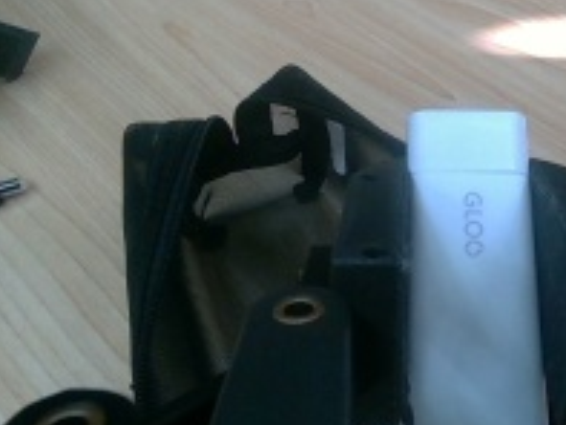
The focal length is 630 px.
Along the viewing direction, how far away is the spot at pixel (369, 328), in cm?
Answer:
7.6 cm
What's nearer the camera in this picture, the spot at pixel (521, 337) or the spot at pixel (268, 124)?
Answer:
the spot at pixel (521, 337)
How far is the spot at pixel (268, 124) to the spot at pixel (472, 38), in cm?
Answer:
14.3 cm
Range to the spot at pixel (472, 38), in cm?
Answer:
30.5 cm
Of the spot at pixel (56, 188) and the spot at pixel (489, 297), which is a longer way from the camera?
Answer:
the spot at pixel (56, 188)
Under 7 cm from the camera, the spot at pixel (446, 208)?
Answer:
no
